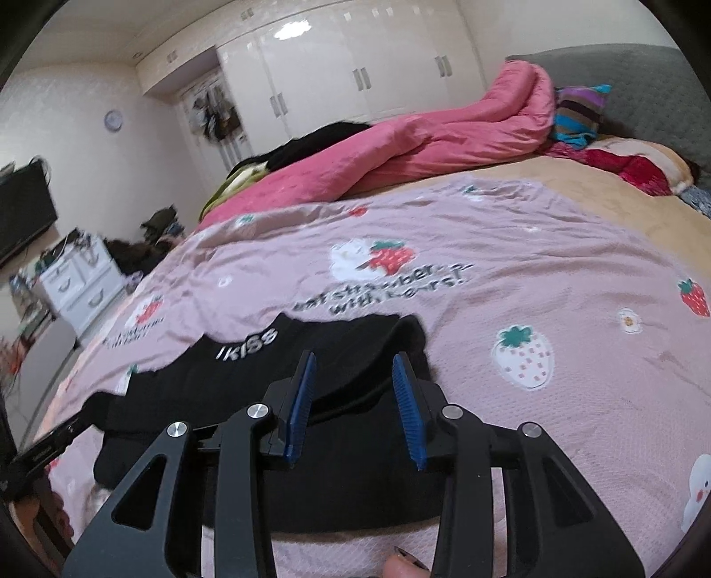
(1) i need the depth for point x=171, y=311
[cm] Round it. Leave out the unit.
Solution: 49
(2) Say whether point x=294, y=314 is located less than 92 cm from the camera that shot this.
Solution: yep
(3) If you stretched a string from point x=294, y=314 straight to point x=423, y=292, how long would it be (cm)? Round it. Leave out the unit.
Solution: 18
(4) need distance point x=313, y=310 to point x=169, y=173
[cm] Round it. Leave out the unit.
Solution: 303
